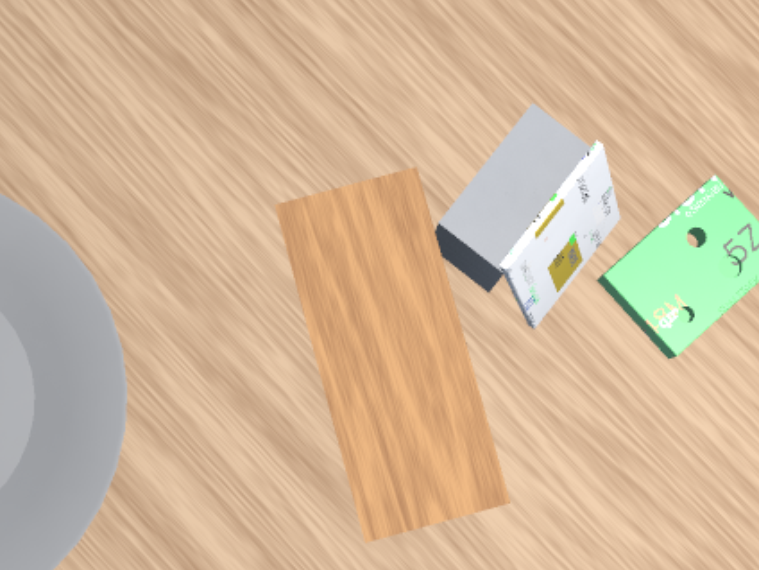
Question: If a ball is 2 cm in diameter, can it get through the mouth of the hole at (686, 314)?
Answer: No

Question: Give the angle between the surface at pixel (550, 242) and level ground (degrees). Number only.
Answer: 74

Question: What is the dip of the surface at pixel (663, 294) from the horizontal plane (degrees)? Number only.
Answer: 0

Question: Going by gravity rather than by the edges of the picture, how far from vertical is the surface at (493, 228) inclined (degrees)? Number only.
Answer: 90

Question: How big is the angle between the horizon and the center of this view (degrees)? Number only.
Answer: 84

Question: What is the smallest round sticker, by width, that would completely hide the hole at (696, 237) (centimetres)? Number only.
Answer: 1

